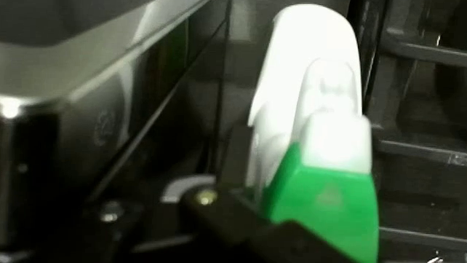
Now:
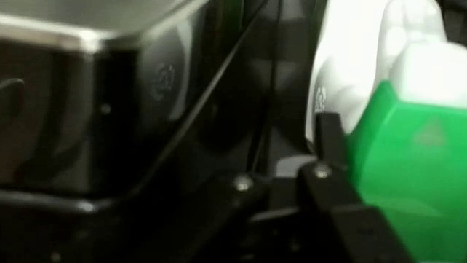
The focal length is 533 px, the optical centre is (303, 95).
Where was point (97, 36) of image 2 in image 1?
[17, 102]
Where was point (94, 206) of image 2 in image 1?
[10, 258]
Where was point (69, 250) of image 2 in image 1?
out of view
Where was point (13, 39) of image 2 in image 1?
out of view
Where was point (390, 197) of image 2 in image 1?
hidden
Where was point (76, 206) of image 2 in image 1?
out of view
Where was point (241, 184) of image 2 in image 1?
on the gripper
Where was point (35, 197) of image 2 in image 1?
out of view
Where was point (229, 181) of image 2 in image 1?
on the gripper
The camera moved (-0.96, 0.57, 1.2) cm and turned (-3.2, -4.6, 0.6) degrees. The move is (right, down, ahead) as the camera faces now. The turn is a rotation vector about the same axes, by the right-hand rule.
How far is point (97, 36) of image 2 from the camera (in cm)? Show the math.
Match in image 1: (17, 102)
Lens distortion: small
Corrected for the turn = (17, 102) rotated by (3.2, 4.6, -0.6) degrees = (70, 75)
Disparity in y = 75 − 36 = 39 px
Pixels from centre = 75 − 95 = -20 px
Depth = (focal length × move down − pixels from centre × move ahead) ÷ disparity = (533 × 0.57 − (-20) × 1.2) ÷ 39 = (303.81 − (-24)) ÷ 39 = 327.81 ÷ 39 = 8.4 cm
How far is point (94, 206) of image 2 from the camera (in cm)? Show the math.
Match in image 1: (10, 258)
Lens distortion: small
Corrected for the turn = (10, 258) rotated by (3.2, 4.6, -0.6) degrees = (69, 223)
Disparity in x = 69 − 94 = -25 px
Pixels from centre = 69 − 303 = -234 px
Depth = (focal length × move right − pixels from centre × move ahead) ÷ disparity = (533 × (-0.96) − (-234) × 1.2) ÷ (-25) = (-511.68 − (-280.8)) ÷ (-25) = -230.88 ÷ (-25) = 9.2 cm
